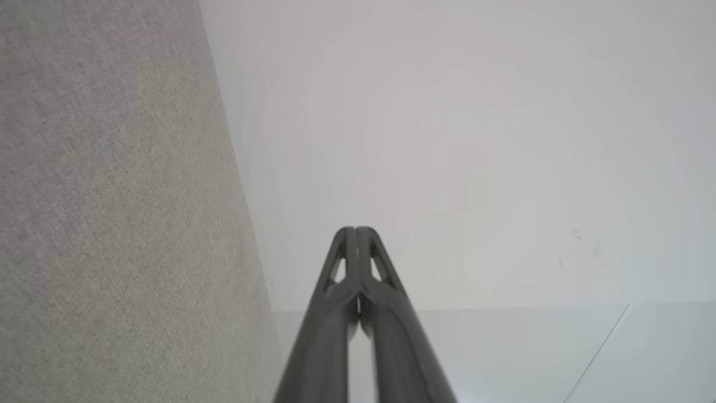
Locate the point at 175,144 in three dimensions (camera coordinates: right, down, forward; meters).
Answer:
(-0.140, -0.044, 0.258)

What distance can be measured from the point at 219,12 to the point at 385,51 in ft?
0.796

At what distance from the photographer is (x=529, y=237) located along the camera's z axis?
2.246ft

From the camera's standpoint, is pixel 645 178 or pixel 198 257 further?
pixel 645 178

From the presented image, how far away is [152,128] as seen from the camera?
0.231 m

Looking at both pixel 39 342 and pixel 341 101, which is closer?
pixel 39 342

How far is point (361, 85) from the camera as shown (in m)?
0.528

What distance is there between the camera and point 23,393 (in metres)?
0.143

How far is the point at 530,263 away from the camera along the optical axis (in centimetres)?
72.7

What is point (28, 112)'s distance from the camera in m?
0.143

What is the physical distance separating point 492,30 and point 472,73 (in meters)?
0.065

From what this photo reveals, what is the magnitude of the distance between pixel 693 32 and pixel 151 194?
68.0 cm

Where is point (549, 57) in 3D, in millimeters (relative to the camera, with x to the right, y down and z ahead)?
(278, -209, 479)

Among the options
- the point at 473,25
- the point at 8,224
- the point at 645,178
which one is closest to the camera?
the point at 8,224

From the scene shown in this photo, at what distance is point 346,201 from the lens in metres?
0.660

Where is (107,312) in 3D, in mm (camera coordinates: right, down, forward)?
(-140, 62, 190)

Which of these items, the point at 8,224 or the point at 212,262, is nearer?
the point at 8,224

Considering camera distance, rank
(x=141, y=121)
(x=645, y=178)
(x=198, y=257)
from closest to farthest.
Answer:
(x=141, y=121), (x=198, y=257), (x=645, y=178)

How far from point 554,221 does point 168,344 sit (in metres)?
0.663

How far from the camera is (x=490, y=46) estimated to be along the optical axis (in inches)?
18.91

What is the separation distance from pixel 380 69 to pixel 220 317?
0.399 m

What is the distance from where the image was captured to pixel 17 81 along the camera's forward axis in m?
0.137

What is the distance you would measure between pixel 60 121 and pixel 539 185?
2.143ft
